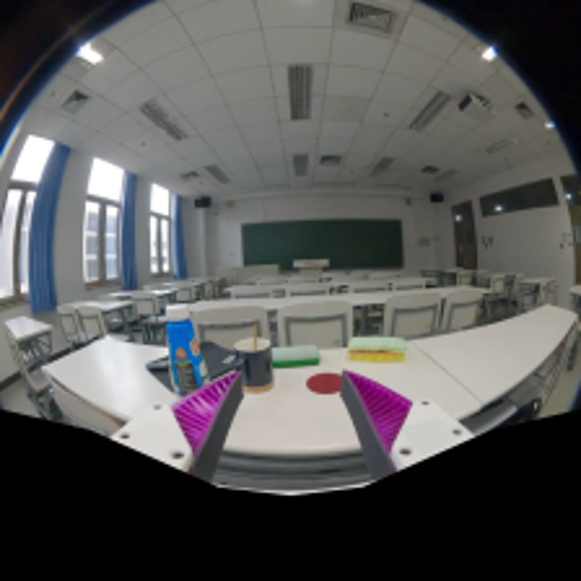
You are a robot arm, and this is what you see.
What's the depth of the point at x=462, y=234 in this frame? 443.5 centimeters
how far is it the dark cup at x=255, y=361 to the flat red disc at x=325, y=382 16.4 centimeters
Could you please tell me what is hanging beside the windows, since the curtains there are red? Curtains, but they're blue, not red.
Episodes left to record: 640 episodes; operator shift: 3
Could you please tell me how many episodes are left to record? 640 episodes
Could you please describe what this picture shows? A gripper with two purple-lined fingers faces a white table holding several small items, in a classroom with rows of desks and chairs.
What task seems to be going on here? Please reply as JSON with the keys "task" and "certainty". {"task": "tabletop manipulation, possibly picking up or moving one of the items on the table", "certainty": "low"}
